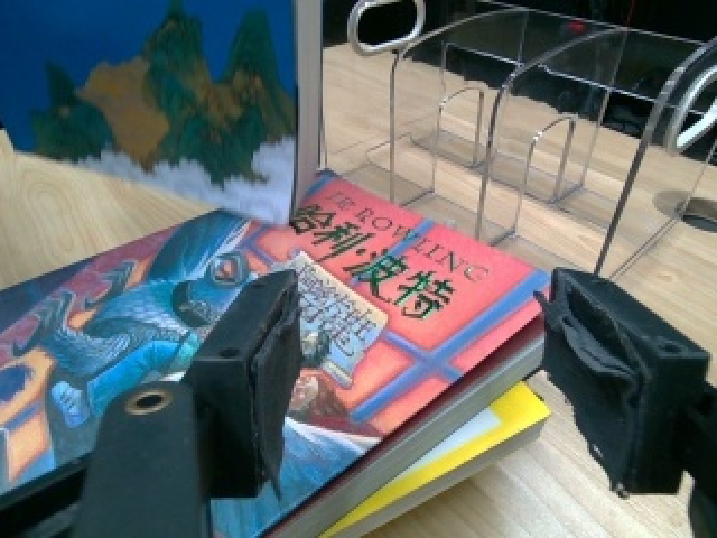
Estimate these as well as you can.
How far off is the surface at (435, 341) from the surface at (382, 433)? (in cm) -> About 4cm.
Can you tell if the surface at (382, 433) is closer to the camera than the surface at (151, 193)? Reply YES or NO. -> YES.
depth from camera for the surface at (592, 106)
(in cm) -> About 33cm.
